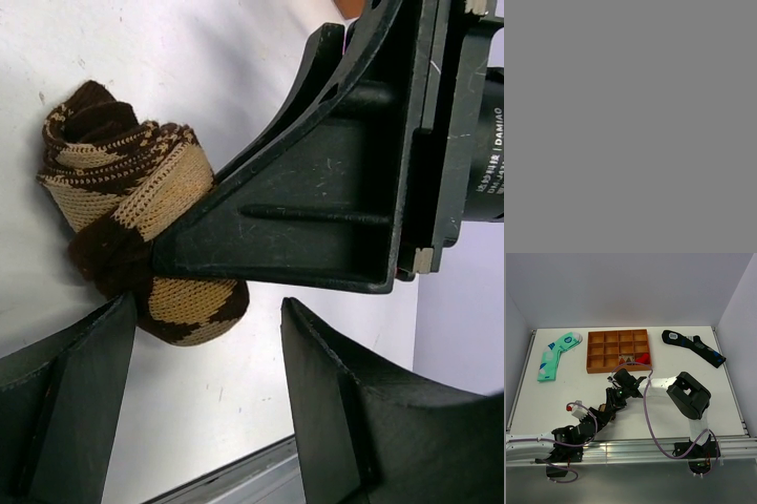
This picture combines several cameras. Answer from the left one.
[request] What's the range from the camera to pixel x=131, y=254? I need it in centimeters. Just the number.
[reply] 13.5
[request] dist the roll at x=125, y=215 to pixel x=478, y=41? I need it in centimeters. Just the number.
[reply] 12.0
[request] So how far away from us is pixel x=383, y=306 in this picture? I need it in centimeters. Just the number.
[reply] 54.1
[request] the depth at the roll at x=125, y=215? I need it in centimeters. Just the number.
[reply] 12.5
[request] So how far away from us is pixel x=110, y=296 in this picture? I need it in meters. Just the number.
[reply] 0.149
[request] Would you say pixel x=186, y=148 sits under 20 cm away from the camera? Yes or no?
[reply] Yes.
